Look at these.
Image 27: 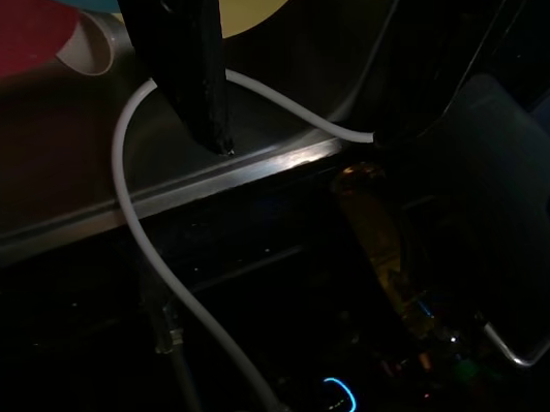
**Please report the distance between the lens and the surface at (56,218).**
39.2 cm.

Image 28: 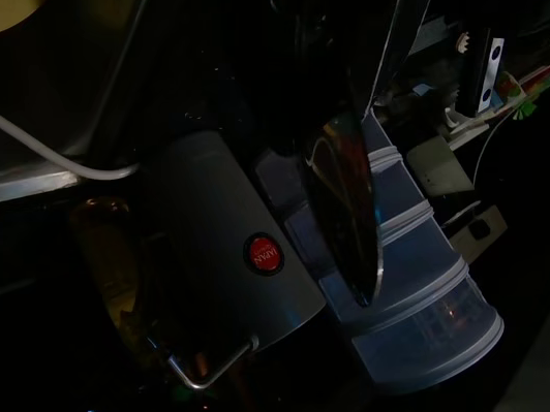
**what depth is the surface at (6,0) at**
34.7 cm.

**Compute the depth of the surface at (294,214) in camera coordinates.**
61.5 cm.

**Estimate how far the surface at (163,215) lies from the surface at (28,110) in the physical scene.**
17.1 cm.

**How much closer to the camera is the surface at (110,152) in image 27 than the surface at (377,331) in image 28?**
15.7 cm.

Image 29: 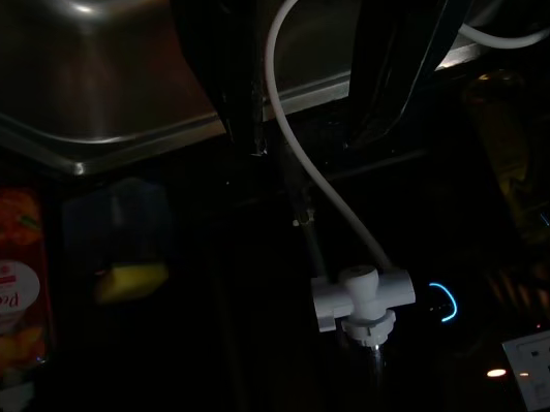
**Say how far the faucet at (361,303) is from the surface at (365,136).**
26.3 cm.

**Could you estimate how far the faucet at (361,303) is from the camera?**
33.1 cm.

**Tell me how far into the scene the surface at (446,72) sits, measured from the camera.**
48.9 cm.

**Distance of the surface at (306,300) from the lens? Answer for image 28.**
44.7 cm.

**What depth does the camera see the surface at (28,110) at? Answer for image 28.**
40.5 cm.

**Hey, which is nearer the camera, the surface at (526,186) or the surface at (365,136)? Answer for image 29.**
The surface at (365,136).

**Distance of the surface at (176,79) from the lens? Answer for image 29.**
50.3 cm.

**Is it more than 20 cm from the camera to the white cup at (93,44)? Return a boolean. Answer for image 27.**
True

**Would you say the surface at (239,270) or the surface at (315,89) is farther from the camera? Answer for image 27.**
The surface at (239,270).

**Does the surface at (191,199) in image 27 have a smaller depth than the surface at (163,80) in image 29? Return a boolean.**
True

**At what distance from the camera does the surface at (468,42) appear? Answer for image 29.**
45.0 cm.

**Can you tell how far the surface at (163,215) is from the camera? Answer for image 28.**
45.6 cm.

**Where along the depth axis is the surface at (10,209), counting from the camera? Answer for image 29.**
45.4 cm.

